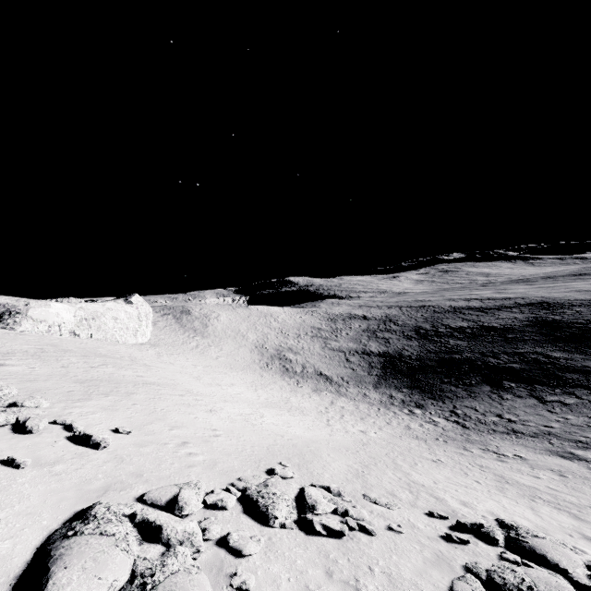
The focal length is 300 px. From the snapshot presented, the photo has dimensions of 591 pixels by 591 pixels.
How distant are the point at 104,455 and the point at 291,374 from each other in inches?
1614

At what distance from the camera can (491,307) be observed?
7681 centimetres

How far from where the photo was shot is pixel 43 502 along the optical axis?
7.20 metres

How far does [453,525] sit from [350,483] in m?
4.17

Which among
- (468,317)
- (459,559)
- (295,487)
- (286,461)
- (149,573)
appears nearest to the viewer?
(149,573)

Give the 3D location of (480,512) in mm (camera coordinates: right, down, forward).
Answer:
(7465, 8768, 11914)

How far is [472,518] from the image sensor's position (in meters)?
11.3

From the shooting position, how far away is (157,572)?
5.63 metres

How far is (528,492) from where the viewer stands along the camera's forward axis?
14836 millimetres

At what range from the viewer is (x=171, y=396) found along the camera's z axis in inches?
782

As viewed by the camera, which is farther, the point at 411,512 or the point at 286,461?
the point at 286,461

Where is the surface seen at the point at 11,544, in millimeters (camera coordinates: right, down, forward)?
(-5600, 4908, 5828)

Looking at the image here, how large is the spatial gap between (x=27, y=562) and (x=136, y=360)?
29.5m

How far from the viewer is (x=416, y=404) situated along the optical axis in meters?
37.9

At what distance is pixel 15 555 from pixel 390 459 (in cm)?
1856

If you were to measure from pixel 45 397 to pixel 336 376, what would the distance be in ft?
139

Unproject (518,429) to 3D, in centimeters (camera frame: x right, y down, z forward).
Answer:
(2000, 1205, 2650)

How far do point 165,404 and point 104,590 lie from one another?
13611 millimetres

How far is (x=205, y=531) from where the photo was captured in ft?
24.2

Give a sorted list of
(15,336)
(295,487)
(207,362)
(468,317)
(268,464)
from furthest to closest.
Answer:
(468,317) > (207,362) > (15,336) > (268,464) > (295,487)

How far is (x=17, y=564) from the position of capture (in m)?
5.44

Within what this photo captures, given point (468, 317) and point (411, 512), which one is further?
point (468, 317)

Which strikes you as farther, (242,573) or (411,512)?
(411,512)
